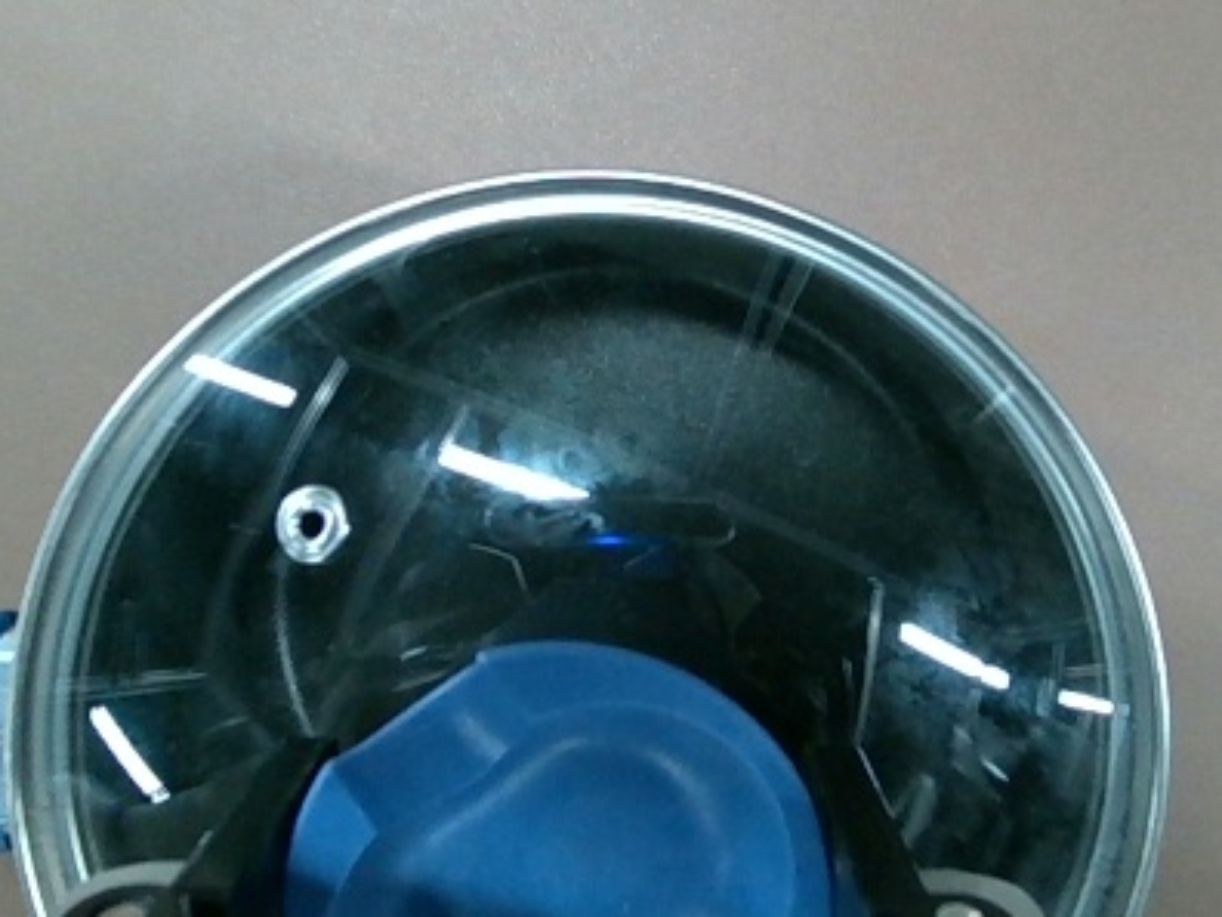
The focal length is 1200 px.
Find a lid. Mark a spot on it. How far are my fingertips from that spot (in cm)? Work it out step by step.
Where the fingertips would meet: at (570, 796), depth ≈ 16.4 cm
Lid: at (652, 415), depth ≈ 20.8 cm
Ahead = object depth − fingertip depth = 20.8 − 16.4 = 4.4 cm
Right of the fingertips ≈ 1.2 cm
Down from the fingertips ≈ -5.0 cm
Straight-line distance = √(ahead² + right² + down²) = √(4.4² + 1.2² + (-5.0)²) = 6.8 cm
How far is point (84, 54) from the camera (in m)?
0.26
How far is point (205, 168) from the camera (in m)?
0.26
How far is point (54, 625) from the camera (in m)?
0.18
